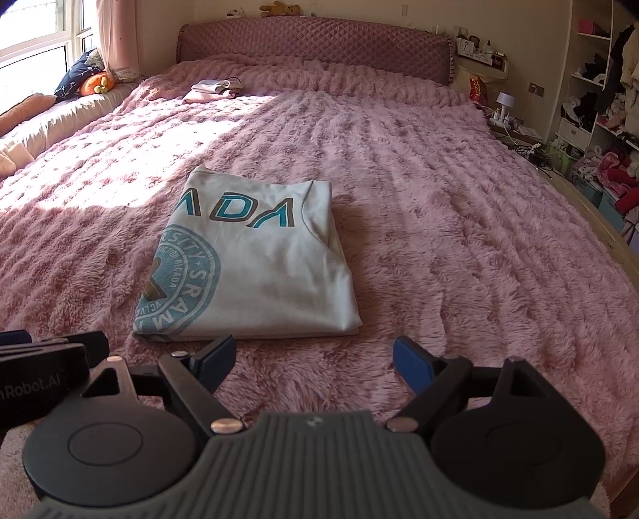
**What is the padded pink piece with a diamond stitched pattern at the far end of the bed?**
A headboard

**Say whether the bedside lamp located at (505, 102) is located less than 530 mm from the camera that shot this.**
No

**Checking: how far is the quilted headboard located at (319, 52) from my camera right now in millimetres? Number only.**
1664

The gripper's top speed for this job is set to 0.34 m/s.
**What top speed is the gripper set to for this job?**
0.34 m/s

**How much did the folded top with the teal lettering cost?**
Can't tell from the photo

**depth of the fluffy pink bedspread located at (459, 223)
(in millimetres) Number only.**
449

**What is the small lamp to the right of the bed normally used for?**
It is used to give light near the bed.

